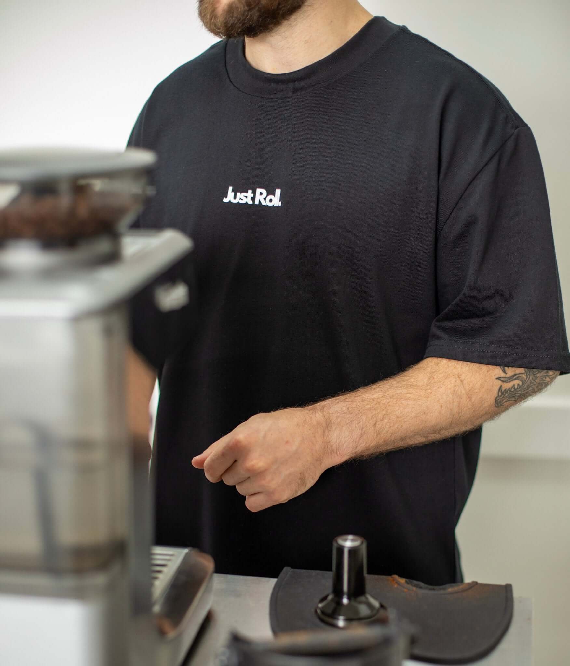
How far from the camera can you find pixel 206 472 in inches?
36.5

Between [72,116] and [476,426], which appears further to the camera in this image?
[72,116]

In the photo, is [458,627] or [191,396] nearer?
[458,627]

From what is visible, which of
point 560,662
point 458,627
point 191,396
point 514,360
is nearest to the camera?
point 458,627

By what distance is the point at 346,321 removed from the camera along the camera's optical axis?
46.1 inches

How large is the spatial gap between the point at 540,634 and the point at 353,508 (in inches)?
34.3

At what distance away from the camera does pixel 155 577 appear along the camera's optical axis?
706mm

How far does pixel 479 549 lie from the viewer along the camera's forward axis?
1.76 metres

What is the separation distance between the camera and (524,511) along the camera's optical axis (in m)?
1.74

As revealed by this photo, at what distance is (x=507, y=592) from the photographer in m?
0.81

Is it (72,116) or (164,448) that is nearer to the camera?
(164,448)

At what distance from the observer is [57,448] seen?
491mm

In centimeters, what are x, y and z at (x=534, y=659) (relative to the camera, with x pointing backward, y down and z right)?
(-177, 78, 60)

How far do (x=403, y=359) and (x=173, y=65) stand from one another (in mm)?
939

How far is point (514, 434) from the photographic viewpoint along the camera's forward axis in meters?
1.67

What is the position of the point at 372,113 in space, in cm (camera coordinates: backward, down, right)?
(-117, -35, 14)

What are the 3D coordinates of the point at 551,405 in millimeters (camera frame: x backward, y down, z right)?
(-1640, 159, 589)

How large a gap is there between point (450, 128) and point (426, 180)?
0.08 meters

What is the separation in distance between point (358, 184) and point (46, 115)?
3.24ft

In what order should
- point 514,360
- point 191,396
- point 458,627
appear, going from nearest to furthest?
point 458,627 < point 514,360 < point 191,396

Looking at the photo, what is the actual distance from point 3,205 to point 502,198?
78 centimetres

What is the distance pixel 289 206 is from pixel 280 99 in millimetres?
187

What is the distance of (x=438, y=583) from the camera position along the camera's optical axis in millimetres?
1217
